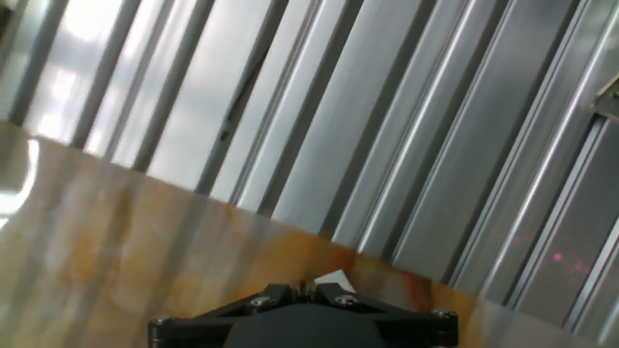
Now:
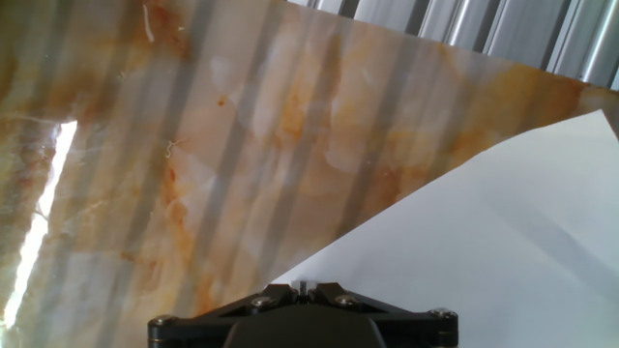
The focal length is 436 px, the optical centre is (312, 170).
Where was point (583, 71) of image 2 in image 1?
[360, 244]
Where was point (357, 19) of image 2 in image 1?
[149, 175]
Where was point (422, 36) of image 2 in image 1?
[211, 194]
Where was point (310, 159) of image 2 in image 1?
[99, 299]
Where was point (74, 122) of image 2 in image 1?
out of view
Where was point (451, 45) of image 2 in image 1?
[237, 207]
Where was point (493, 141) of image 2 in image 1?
hidden
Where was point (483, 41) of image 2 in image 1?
[267, 204]
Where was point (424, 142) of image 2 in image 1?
[207, 293]
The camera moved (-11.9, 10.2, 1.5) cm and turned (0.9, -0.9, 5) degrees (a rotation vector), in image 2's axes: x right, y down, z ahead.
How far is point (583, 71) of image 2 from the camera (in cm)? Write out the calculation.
In image 1: (360, 244)
Lens distortion: small
Corrected for the turn = (360, 244) rotated by (-0.9, 0.9, -5) degrees = (374, 246)
Shift in x = 374 − 583 = -209 px
Pixels from centre = 374 − 312 = 62 px
Depth = (focal length × move right − pixels from centre × move ahead) ÷ shift = (436 × (-11.9) − 62 × 1.5) ÷ (-209) = (-5188.4 − 93) ÷ (-209) = -5281.4 ÷ (-209) = 25.3 cm
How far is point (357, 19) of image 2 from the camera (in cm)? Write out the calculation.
In image 1: (149, 175)
Lens distortion: small
Corrected for the turn = (149, 175) rotated by (-0.9, 0.9, -5) degrees = (158, 196)
Shift in x = 158 − 357 = -199 px
Pixels from centre = 158 − 312 = -154 px
Depth = (focal length × move right − pixels from centre × move ahead) ÷ shift = (436 × (-11.9) − (-154) × 1.5) ÷ (-199) = (-5188.4 − (-231)) ÷ (-199) = -4957.4 ÷ (-199) = 24.9 cm
